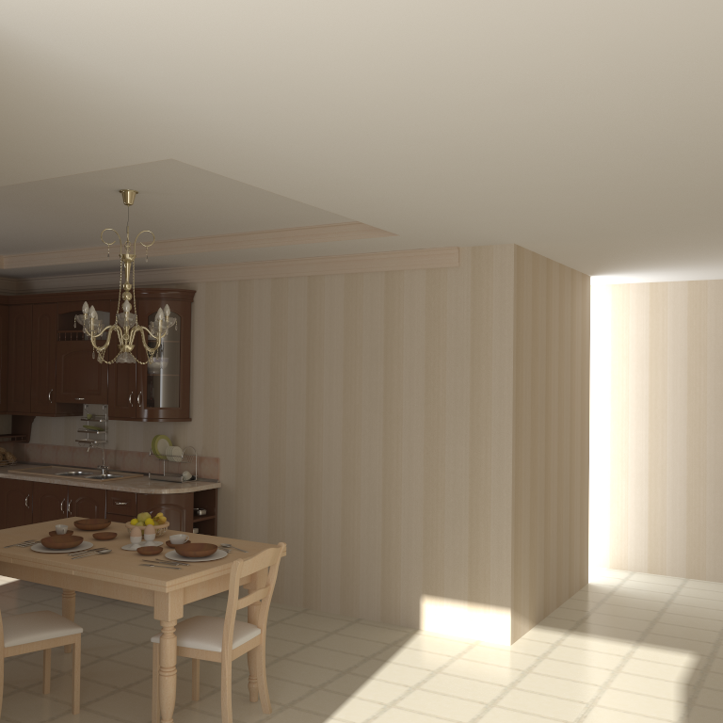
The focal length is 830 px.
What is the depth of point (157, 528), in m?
4.49
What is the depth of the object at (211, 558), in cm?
404.2
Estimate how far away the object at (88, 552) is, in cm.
408.7
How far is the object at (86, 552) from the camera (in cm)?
410.9
